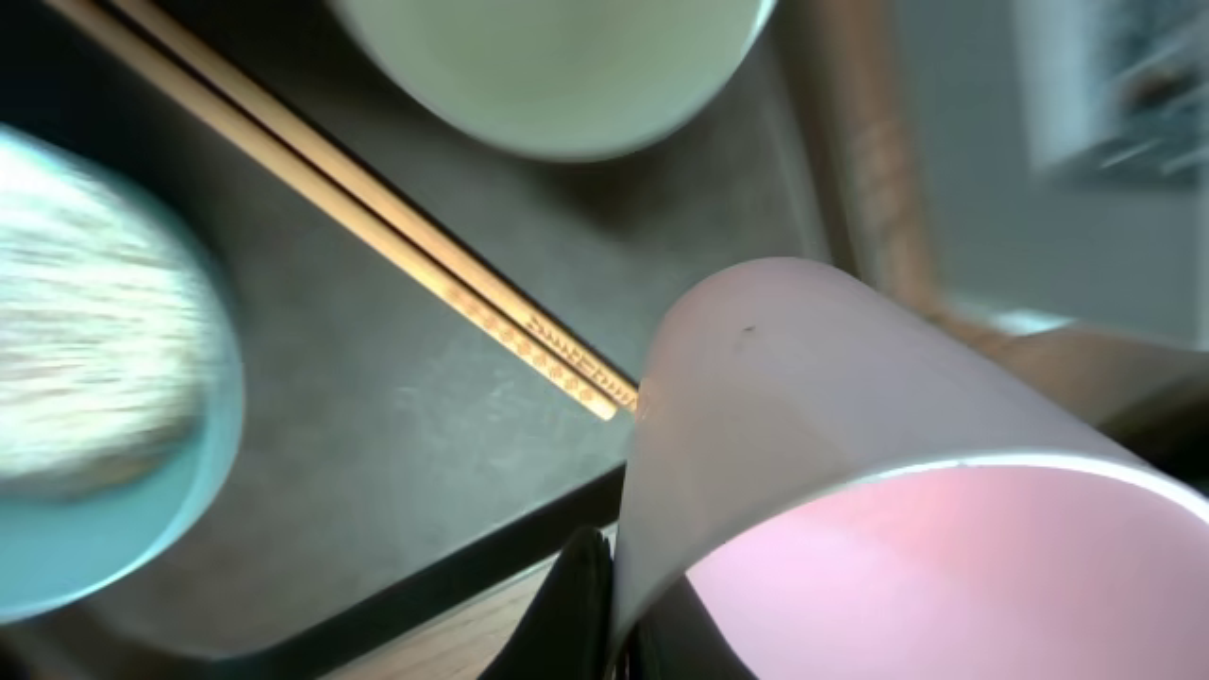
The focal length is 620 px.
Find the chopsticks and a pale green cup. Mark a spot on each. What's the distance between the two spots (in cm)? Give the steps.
Chopsticks: at (408, 255), depth: about 18.2 cm
Pale green cup: at (565, 68), depth: about 10.0 cm
Difference across the image: about 5.6 cm
Depth difference = 18.2 - 10.0 = 8.2 cm
Total distance = sqrt(difference across the image^2 + depth difference^2) = sqrt(5.6^2 + 8.2^2) = 9.9 cm
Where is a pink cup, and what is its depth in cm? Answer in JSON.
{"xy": [852, 416], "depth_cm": 6.6}
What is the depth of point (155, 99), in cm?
15.4
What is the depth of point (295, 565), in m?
0.209
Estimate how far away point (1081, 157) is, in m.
0.166
